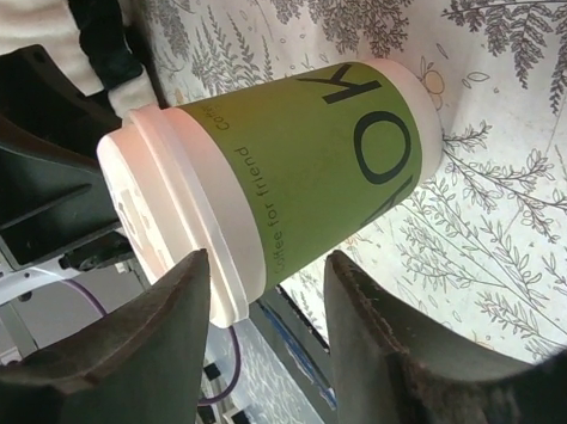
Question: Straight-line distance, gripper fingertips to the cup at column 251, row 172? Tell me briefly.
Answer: Roughly 1.2 inches.

